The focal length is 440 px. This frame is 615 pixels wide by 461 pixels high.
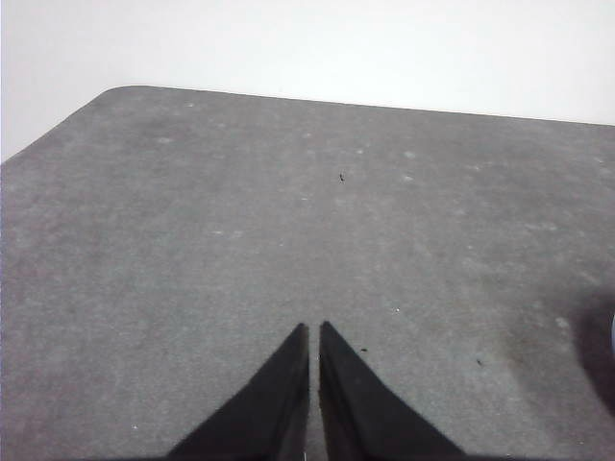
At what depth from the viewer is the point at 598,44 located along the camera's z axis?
67.5 cm

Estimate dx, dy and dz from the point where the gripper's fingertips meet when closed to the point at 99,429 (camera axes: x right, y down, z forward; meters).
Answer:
(-0.107, 0.069, 0.093)

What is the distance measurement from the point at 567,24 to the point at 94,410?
77.0 cm

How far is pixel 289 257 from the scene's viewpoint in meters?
0.349

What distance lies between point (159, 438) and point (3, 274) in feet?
0.595

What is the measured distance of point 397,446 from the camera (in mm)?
68

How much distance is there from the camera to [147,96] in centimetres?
65.5

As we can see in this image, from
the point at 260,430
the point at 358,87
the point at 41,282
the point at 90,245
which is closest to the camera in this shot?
the point at 260,430

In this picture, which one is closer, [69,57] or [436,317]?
[436,317]

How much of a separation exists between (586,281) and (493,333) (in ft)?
0.394

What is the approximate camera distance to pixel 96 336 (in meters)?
0.266

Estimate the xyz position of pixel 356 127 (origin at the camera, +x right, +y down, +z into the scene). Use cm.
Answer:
(6.0, -14.9, 62.4)

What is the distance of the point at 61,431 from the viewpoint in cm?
21.4

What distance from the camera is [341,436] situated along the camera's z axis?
0.284 ft

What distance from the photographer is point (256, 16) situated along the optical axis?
0.641 metres

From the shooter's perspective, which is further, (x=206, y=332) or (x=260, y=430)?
(x=206, y=332)

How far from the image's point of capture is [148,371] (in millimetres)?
249

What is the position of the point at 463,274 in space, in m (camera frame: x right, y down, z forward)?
(0.120, 0.035, 0.352)

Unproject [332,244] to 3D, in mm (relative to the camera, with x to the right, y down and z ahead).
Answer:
(15, 11, 370)

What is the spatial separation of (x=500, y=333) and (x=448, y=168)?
10.83 inches

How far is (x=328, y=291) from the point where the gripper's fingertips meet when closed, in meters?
0.196

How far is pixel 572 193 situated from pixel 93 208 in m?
0.502

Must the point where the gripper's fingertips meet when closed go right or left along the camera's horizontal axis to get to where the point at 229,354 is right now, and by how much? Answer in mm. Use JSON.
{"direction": "left", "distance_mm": 52}

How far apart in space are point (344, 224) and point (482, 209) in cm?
15.2

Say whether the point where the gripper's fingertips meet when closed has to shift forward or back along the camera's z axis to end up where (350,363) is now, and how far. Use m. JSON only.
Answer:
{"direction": "back", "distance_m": 0.027}

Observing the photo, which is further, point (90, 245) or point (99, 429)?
point (90, 245)

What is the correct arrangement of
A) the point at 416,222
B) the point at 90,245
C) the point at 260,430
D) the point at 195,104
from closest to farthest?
the point at 260,430
the point at 90,245
the point at 416,222
the point at 195,104
